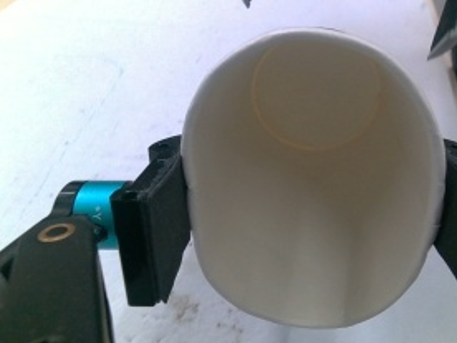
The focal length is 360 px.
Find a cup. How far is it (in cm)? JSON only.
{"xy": [313, 144], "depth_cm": 13.4}
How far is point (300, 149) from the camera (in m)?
0.134
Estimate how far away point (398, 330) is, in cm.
18.6
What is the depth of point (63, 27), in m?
0.395
